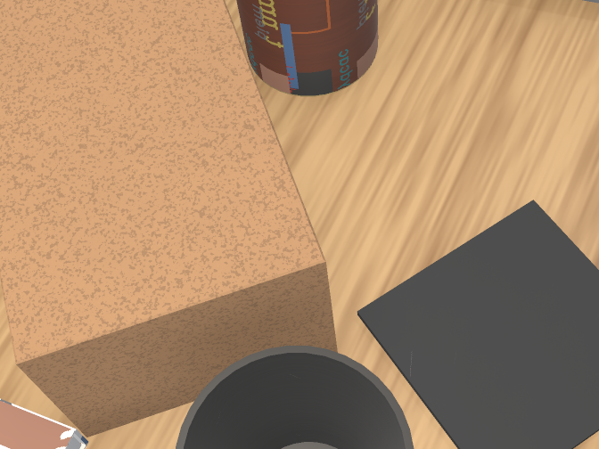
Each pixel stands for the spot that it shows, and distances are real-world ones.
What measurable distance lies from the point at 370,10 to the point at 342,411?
8.27 inches

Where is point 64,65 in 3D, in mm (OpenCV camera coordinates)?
(-105, -71, 420)

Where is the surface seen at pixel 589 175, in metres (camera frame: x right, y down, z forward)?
(0.148, -0.025, 0.483)

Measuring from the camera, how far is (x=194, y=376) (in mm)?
416

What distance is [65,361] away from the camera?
364mm

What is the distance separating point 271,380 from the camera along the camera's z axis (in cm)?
37.8

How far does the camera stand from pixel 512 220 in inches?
18.46

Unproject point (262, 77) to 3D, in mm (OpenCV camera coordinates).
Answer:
(-20, -81, 521)

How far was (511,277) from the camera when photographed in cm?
45.4

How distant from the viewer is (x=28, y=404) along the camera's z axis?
447 millimetres

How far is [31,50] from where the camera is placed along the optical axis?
0.426 m

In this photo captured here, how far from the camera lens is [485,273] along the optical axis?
1.496 ft

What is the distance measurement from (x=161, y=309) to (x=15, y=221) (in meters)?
0.076

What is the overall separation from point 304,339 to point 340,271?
5.8 cm

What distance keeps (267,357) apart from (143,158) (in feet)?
0.325

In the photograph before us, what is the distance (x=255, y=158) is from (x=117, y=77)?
0.253 feet

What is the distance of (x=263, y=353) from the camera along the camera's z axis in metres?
0.365

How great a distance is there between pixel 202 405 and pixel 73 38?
0.180 m
